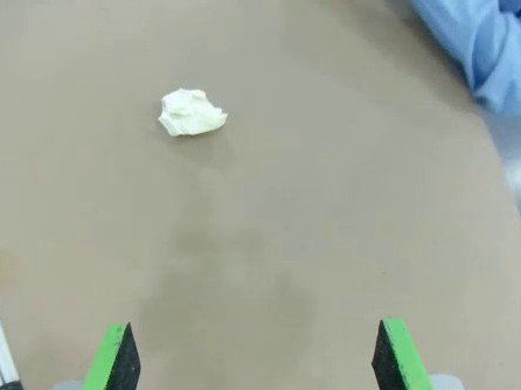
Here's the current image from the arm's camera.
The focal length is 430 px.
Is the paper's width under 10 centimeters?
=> Yes.
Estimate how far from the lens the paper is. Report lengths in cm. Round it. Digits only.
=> 42
